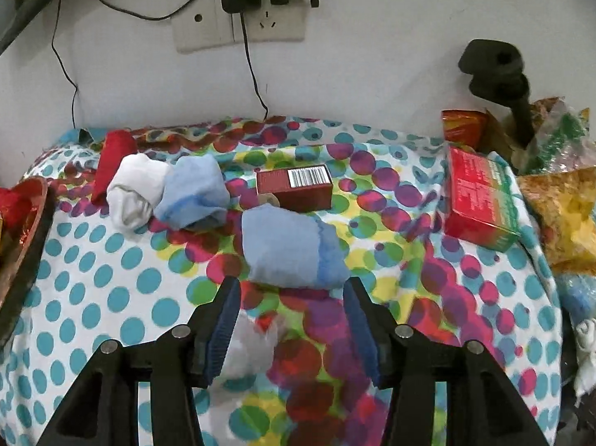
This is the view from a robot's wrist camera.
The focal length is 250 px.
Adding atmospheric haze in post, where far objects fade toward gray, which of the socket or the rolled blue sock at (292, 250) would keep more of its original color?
the rolled blue sock
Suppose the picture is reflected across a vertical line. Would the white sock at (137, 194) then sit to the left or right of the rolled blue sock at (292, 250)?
right
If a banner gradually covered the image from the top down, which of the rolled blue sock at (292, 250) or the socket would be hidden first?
the socket
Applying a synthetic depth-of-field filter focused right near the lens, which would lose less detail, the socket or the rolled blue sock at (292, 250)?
the rolled blue sock
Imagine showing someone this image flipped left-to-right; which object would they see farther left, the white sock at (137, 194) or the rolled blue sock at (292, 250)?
the rolled blue sock
